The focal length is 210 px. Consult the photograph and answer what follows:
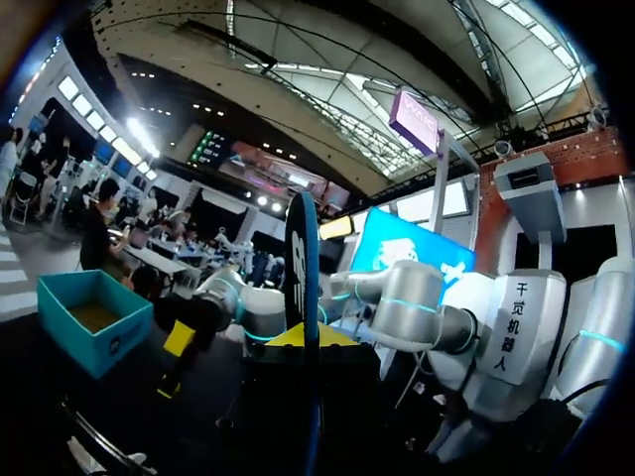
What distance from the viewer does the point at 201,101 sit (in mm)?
4390

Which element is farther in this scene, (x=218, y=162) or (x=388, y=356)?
(x=218, y=162)

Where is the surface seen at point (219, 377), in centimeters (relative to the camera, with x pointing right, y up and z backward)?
(-33.4, -46.9, -56.7)

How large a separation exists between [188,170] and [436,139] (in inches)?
249.62

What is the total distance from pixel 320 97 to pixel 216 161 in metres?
3.581

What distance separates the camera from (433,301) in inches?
13.69

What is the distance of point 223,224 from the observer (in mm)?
5602

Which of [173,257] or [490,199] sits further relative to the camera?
[173,257]

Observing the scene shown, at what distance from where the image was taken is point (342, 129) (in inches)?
205.20

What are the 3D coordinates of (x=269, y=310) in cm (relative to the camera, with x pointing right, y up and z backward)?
(-9.6, -14.1, -41.4)

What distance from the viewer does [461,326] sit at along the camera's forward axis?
383mm

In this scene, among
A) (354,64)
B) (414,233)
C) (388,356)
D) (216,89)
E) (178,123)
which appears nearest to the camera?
(414,233)

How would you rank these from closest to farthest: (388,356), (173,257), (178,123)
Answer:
(388,356)
(173,257)
(178,123)

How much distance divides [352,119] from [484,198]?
4.096 meters

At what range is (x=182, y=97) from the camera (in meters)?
4.095

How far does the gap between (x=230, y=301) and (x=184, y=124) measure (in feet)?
23.351

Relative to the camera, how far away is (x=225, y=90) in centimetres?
413.7

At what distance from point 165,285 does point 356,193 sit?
5.953 meters

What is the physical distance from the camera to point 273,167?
6144 mm

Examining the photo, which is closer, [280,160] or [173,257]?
[173,257]

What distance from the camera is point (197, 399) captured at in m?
0.399

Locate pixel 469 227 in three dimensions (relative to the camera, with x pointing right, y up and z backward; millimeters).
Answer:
(1954, 196, -2136)

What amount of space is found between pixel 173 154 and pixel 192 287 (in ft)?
17.005
